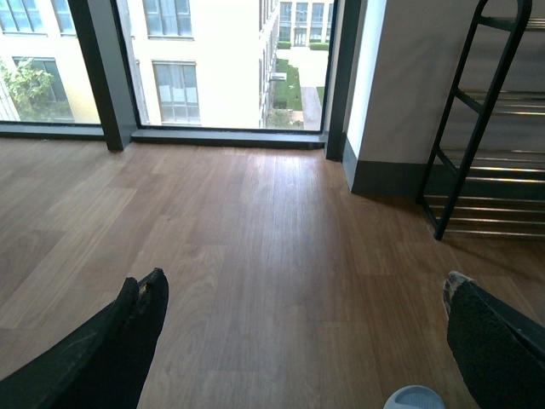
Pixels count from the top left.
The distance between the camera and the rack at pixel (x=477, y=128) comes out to 690 mm.
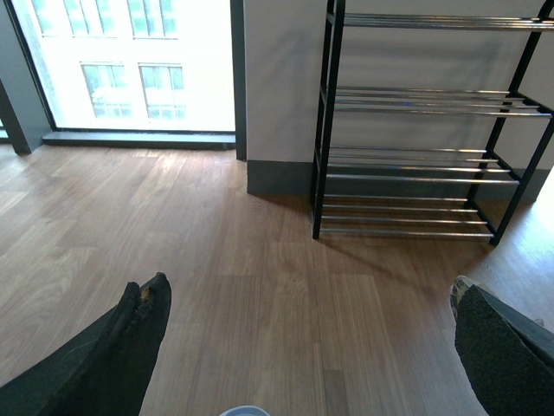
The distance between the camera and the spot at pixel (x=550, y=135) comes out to 731 mm.
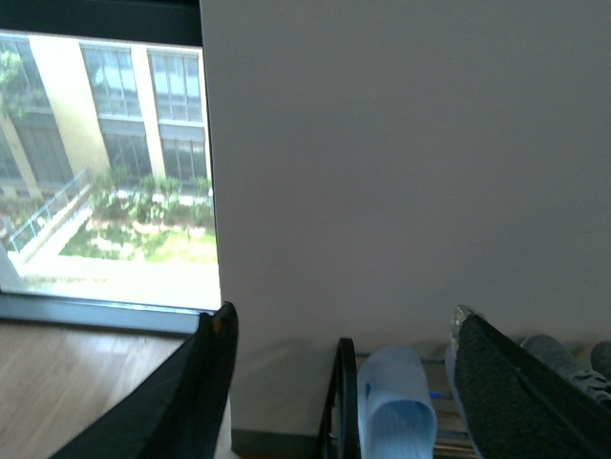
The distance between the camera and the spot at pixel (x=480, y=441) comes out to 79 mm.
